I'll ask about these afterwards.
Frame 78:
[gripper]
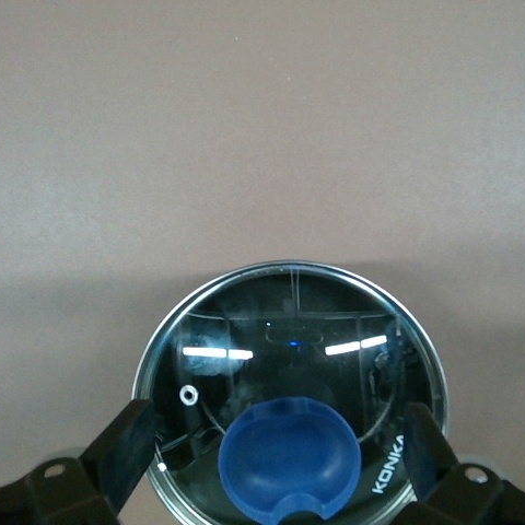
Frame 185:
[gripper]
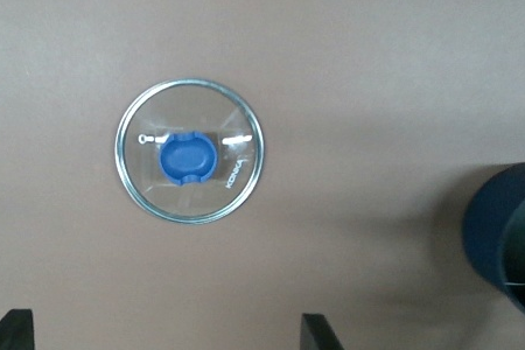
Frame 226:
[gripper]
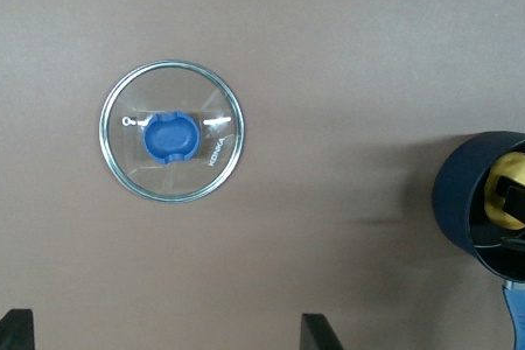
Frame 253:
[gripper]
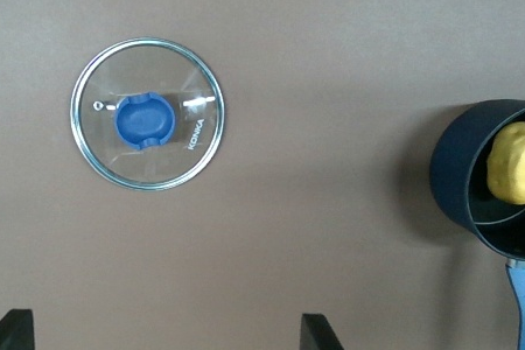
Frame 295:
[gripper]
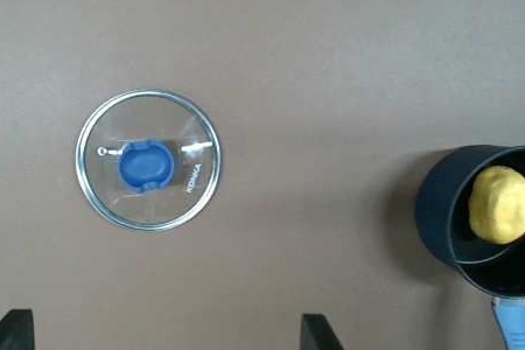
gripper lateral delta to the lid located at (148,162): left 0.041 m
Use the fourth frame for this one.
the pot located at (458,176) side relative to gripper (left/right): right
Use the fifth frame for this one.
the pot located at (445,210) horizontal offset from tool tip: right 0.287 m
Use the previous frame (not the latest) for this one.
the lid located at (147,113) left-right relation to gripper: left
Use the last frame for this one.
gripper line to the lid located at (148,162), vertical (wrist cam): up 0.040 m
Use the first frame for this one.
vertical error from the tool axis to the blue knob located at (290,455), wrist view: down 0.020 m
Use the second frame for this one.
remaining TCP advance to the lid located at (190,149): 0.317 m
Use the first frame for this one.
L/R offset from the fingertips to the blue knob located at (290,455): right 0.003 m
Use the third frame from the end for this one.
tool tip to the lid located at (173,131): 0.343 m
